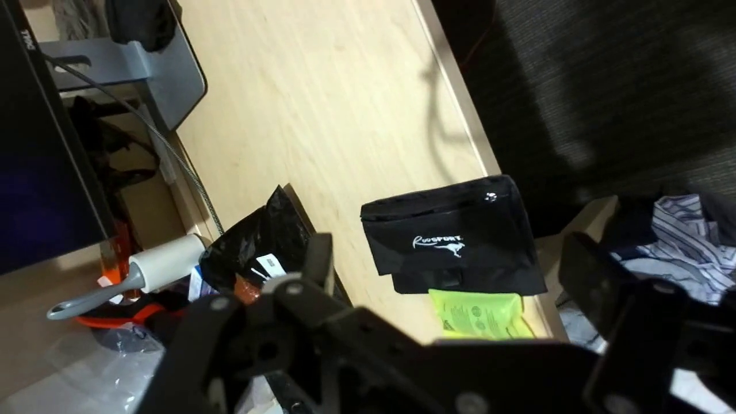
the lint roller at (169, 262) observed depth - 69.1 centimeters
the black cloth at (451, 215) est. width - 10.0 centimeters
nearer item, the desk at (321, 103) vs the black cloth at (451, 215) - the black cloth
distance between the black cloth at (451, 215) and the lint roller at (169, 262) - 52.6 centimeters
